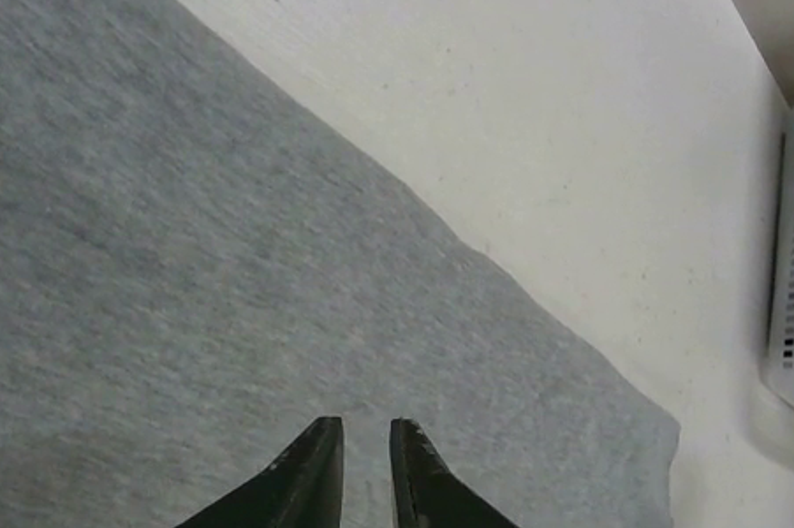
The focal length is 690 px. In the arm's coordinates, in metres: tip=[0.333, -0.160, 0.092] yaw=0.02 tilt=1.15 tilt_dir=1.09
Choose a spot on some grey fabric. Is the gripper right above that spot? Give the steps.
Grey fabric: pixel (118, 268)
Where the gripper would land: (182, 424)
Error right in the image ~ -0.020 m
Error up in the image ~ 0.043 m
Image right, in the arm's axes = (cos(yaw), sin(yaw)) = (cos(0.02), sin(0.02)) = (1.000, 0.020)
Image up, in the arm's axes = (-sin(yaw), cos(yaw)) = (-0.020, 1.000)
Move = error right * image right + error up * image up = -0.020 * (1.000, 0.020) + 0.043 * (-0.020, 1.000) = (-0.021, 0.043) m
Goal = tip + move = (0.333, -0.160) + (-0.021, 0.043) = (0.312, -0.117) m
Length of the move = sqrt((-0.021)**2 + 0.043**2) = 0.048 m
Lined up (within 0.02 m)? 0.048 >= 0.02, so no
